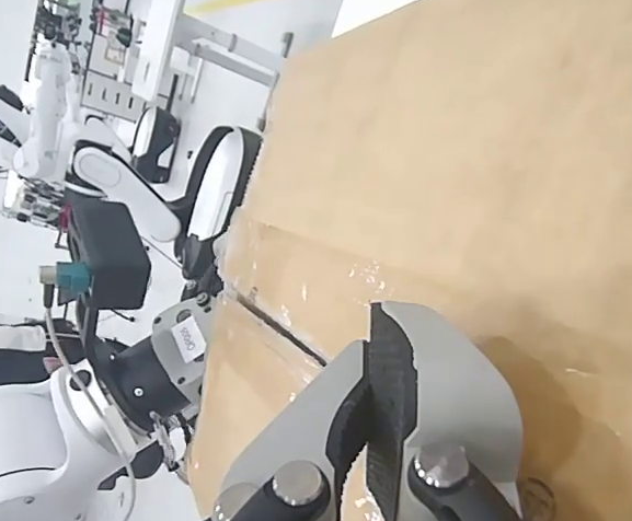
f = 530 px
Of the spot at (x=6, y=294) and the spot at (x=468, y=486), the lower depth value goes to the spot at (x=468, y=486).
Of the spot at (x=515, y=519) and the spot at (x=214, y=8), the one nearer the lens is the spot at (x=515, y=519).
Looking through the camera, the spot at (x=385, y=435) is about 106 mm away.
